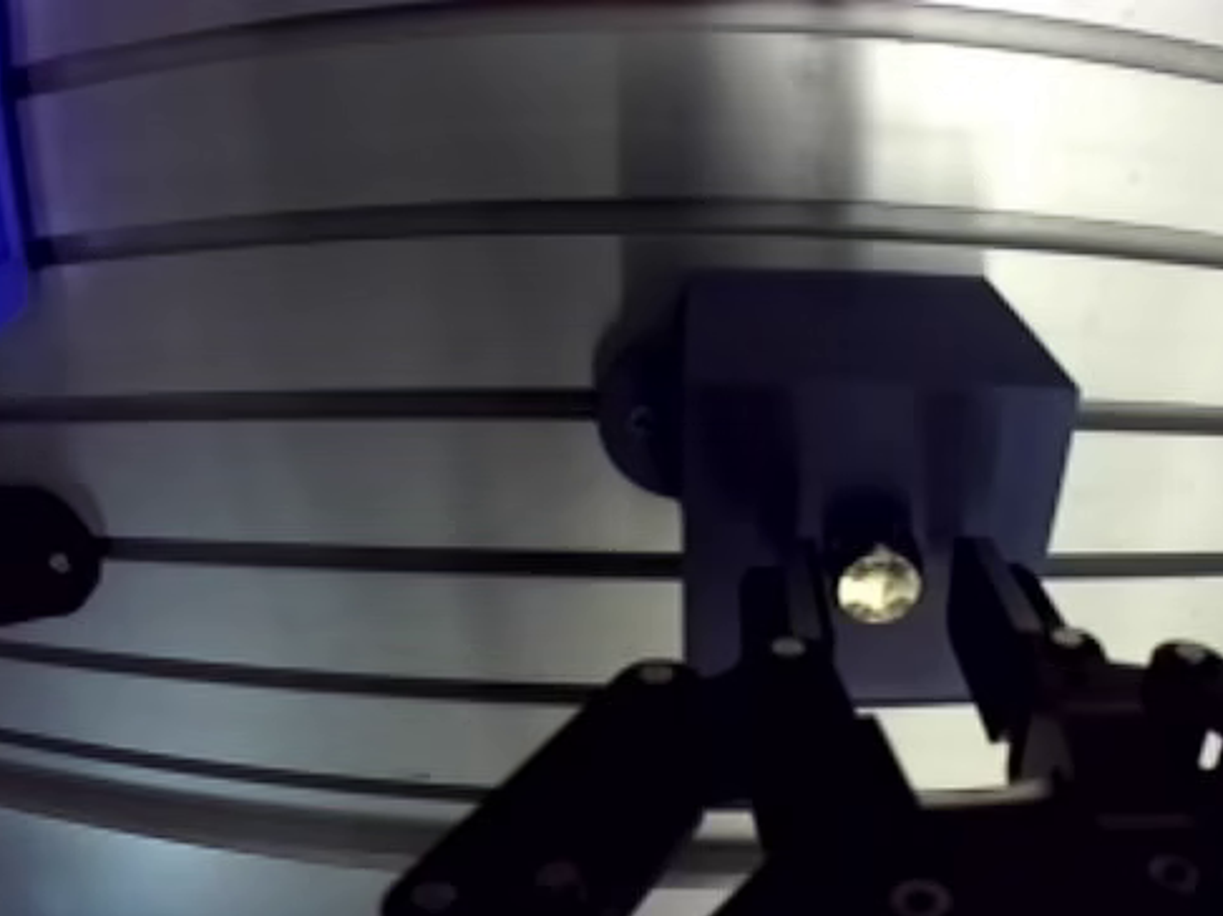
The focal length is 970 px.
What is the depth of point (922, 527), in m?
0.18
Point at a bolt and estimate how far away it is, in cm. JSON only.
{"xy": [879, 587], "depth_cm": 17.9}
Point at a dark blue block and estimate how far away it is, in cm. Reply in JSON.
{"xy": [879, 388], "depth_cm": 17.1}
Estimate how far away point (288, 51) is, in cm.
20.1
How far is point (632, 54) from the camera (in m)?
0.20
